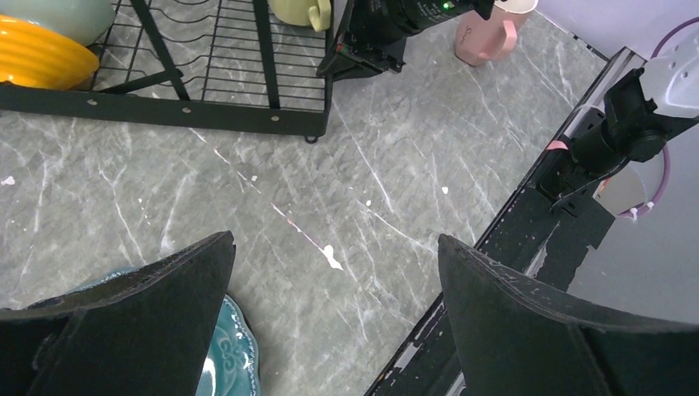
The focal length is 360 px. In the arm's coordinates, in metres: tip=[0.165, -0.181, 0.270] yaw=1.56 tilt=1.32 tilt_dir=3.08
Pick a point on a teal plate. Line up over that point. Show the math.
Teal plate: at (229, 379)
Going straight down, the gripper lands at: (301, 315)
Error right in the picture ≈ -0.062 m
Error up in the picture ≈ -0.061 m
Picture right, in the arm's axes = (cos(yaw), sin(yaw)) = (cos(1.56), sin(1.56)) = (0.011, 1.000)
Picture up, in the arm's axes = (-sin(yaw), cos(yaw)) = (-1.000, 0.011)
Move = error right · picture right + error up · picture up = -0.062 · (0.011, 1.000) + (-0.061) · (-1.000, 0.011) = (0.060, -0.063) m
Target = tip + move = (0.165, -0.181) + (0.060, -0.063) = (0.225, -0.244) m
Distance to move = √(0.060² + (-0.063)²) = 0.087 m
Lined up before the move (within 0.02 m)? 0.087 ≥ 0.02, so no
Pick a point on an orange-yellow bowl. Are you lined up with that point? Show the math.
Orange-yellow bowl: at (47, 62)
Going straight down, the gripper lands at: (301, 315)
Error right in the picture ≈ -0.272 m
Error up in the picture ≈ 0.224 m
Picture right, in the arm's axes = (cos(yaw), sin(yaw)) = (cos(1.56), sin(1.56)) = (0.011, 1.000)
Picture up, in the arm's axes = (-sin(yaw), cos(yaw)) = (-1.000, 0.011)
Move = error right · picture right + error up · picture up = -0.272 · (0.011, 1.000) + 0.224 · (-1.000, 0.011) = (-0.227, -0.270) m
Target = tip + move = (0.165, -0.181) + (-0.227, -0.270) = (-0.062, -0.451) m
Distance to move = √((-0.227)² + (-0.270)²) = 0.353 m
Lined up (within 0.02 m)? 0.353 ≥ 0.02, so no
